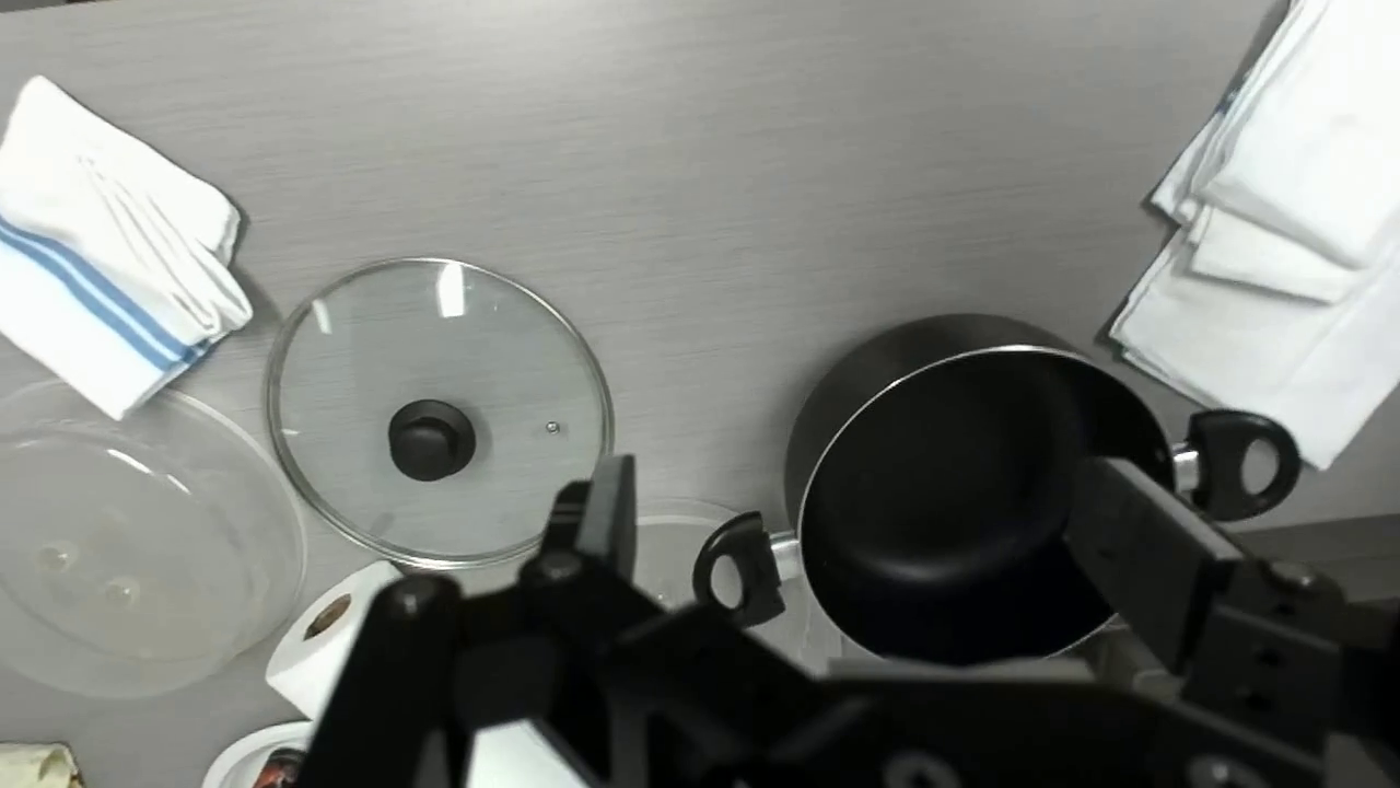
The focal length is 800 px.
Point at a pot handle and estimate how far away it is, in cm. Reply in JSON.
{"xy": [736, 540], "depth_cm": 51.3}
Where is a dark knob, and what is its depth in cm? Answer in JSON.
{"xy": [430, 428], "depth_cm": 52.9}
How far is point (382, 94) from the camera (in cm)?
50.5
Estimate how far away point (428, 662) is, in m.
0.10
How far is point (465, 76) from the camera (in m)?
0.50
